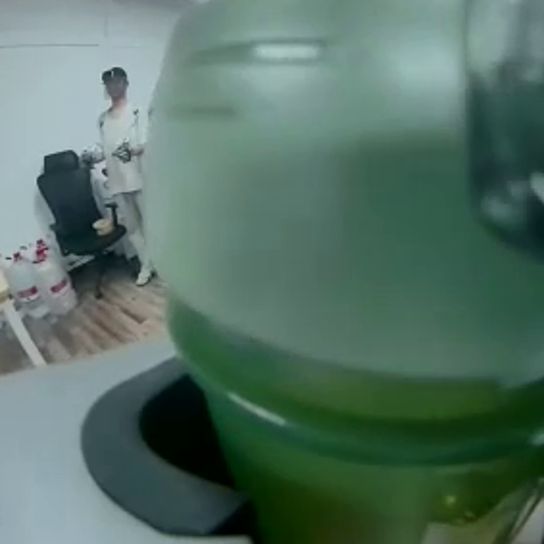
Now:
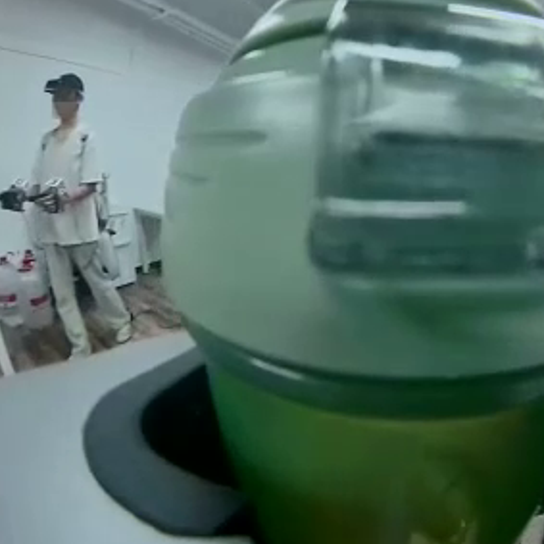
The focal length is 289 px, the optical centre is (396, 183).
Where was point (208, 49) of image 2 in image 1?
[184, 2]
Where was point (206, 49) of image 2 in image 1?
[182, 2]
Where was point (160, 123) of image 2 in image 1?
[146, 87]
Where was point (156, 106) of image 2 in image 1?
[139, 70]
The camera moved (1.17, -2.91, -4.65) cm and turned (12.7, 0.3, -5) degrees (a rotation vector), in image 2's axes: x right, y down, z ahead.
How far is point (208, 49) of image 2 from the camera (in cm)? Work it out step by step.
Same point in image 1: (184, 2)
Lens distortion: too large to triangulate
Depth by eye: about 324.1 cm
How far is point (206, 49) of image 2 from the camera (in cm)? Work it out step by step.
Same point in image 1: (182, 2)
Lens distortion: too large to triangulate
Depth by eye: about 321.5 cm
